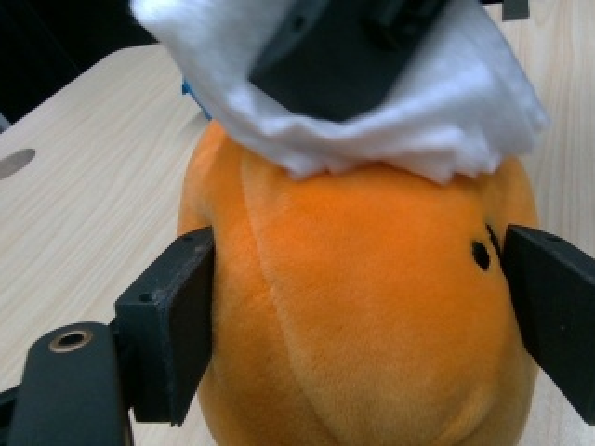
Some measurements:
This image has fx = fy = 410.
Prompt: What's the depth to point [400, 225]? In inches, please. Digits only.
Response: 2.6

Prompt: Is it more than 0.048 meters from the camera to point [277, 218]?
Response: yep

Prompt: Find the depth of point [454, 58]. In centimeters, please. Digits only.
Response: 7.2

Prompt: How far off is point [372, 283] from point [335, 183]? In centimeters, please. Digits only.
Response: 1.8

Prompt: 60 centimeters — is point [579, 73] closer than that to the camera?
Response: yep

